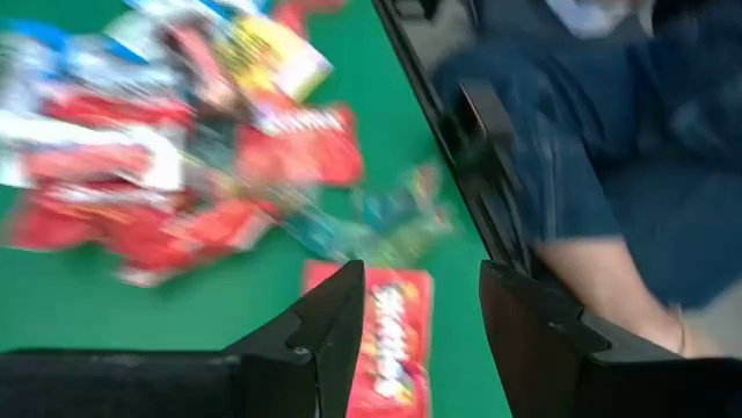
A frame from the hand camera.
The span of the red packet at x=297, y=145 from edge to edge is 8.1 centimeters.
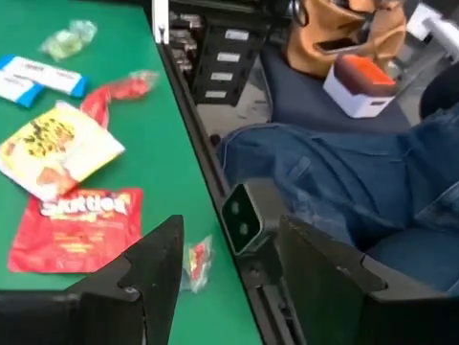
The span of the red pack at x=77, y=230 from edge to edge is 8.1 centimeters.
